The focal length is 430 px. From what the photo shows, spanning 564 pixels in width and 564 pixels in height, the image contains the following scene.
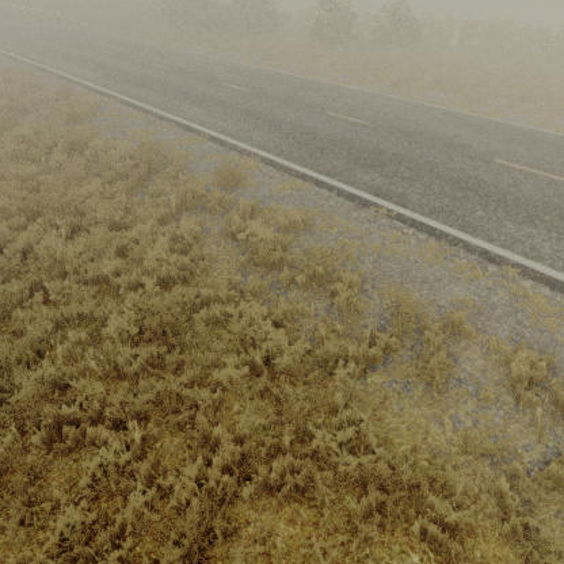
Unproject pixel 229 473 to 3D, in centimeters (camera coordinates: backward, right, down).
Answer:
(-507, -54, 203)

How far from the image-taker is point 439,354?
5295mm

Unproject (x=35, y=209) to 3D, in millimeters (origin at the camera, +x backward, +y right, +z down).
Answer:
(-9109, -4960, -1533)

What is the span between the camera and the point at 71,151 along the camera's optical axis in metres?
12.2

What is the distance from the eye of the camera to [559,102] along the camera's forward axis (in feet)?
45.0

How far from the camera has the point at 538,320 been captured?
6325 millimetres

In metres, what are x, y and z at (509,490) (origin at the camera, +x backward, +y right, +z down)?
(-4.64, 2.37, 2.12)

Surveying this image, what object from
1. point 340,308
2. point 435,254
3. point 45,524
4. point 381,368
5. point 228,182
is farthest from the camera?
point 228,182

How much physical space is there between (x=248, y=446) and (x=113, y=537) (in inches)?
56.3

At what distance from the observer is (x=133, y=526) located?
4782 millimetres

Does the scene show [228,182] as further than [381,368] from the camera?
Yes

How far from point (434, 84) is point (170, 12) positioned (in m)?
23.2

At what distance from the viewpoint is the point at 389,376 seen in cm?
578

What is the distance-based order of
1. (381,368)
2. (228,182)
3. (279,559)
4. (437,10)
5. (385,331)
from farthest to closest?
(437,10) → (228,182) → (385,331) → (381,368) → (279,559)

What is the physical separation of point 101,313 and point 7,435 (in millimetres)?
2023

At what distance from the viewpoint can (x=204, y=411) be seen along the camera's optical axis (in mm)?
5479

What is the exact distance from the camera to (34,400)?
552 centimetres

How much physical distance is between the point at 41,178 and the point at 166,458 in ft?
27.3

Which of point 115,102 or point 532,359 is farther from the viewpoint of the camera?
point 115,102

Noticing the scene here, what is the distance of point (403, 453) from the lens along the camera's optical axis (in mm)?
5111

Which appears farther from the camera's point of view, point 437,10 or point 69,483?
point 437,10

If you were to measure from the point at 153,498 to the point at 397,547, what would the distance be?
246 cm
